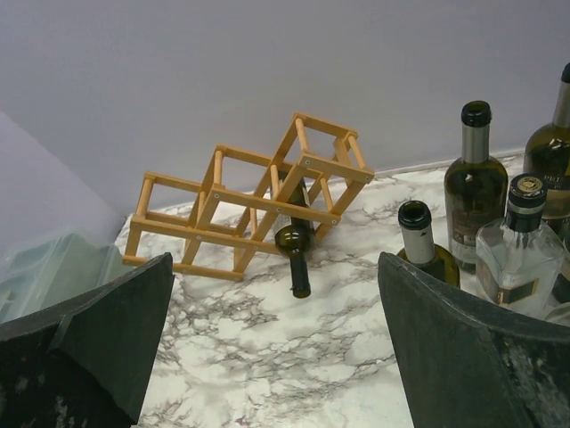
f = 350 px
In the pointing direction, the distance still to close between the jaws and the wine bottle at [547, 153] is 24.4 centimetres.
With respect to the fingers, the wine bottle at [547, 153] is located on the right.
